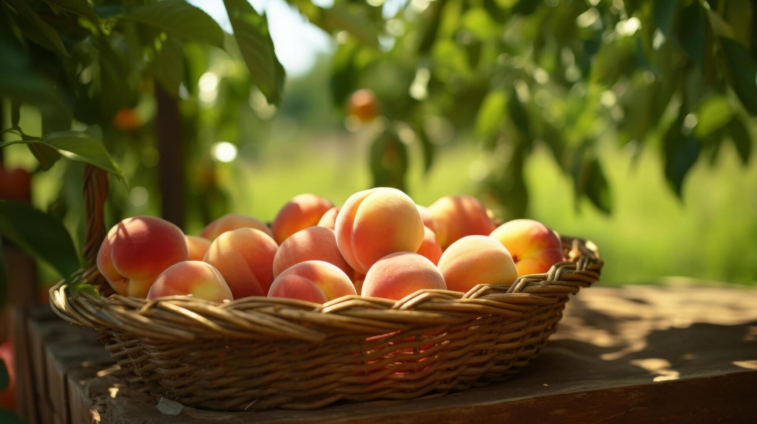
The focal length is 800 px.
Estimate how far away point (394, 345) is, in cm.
61.0
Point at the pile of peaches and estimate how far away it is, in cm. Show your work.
Pixel: (328, 252)
Endpoints: (97, 260), (558, 241)
Size in the image = √((558 - 97)² + (260 - 241)²) = 461 px
Actual size ≈ 40.6 cm
Depth = focal length × actual size / size in the image = 800 × 40.6 / 461 = 70.5 cm
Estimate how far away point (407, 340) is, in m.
0.623
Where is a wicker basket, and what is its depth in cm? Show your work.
Pixel: (322, 337)
Endpoints: (57, 314), (553, 329)
Size in the image = √((553 - 57)² + (329 - 314)²) = 496 px
Actual size ≈ 38.2 cm
Depth = focal length × actual size / size in the image = 800 × 38.2 / 496 = 61.6 cm
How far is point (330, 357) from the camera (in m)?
0.606
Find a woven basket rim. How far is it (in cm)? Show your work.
Pixel: (300, 312)
Endpoints: (50, 297), (587, 285)
Size in the image = √((587 - 50)² + (297 - 285)²) = 537 px
Actual size ≈ 40.2 cm
Depth = focal length × actual size / size in the image = 800 × 40.2 / 537 = 59.9 cm
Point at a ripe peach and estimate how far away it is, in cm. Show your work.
Pixel: (139, 254)
Endpoints: (103, 275), (178, 229)
Size in the image = √((178 - 103)² + (275 - 229)²) = 88 px
Actual size ≈ 7.8 cm
Depth = focal length × actual size / size in the image = 800 × 7.8 / 88 = 70.9 cm
